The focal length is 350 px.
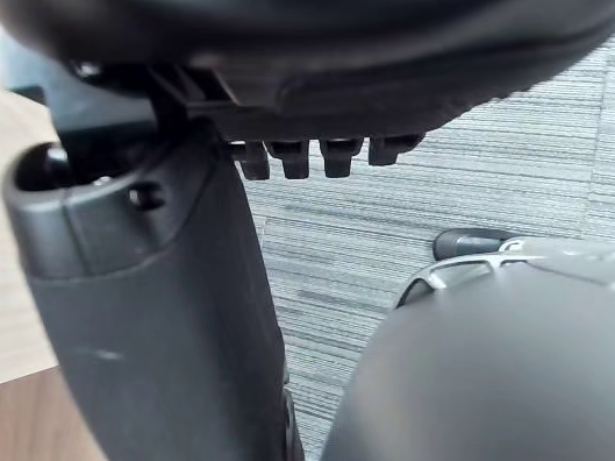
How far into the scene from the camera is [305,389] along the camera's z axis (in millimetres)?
605

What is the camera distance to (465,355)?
11.7cm

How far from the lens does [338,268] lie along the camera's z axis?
23.44 inches

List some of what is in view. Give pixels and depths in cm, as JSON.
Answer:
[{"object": "grey carpet floor", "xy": [480, 182], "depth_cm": 54.3}]

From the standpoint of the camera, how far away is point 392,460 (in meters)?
0.093

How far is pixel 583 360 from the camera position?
106 millimetres

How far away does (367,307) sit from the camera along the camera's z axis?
0.583m

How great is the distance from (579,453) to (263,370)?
0.248 ft

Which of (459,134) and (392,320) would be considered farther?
(459,134)

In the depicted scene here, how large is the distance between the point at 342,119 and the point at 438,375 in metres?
0.088

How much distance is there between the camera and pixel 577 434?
3.37 inches

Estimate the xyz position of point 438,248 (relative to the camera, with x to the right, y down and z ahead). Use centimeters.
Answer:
(20.6, 2.8, 55.4)

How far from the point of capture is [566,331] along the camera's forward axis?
11.8 centimetres

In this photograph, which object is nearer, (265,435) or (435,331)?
(265,435)

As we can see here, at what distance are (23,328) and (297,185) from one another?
0.417m

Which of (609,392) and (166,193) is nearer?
(166,193)

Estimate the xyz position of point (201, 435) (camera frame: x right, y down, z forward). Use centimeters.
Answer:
(-1.8, 3.5, 6.0)

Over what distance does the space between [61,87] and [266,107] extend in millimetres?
30
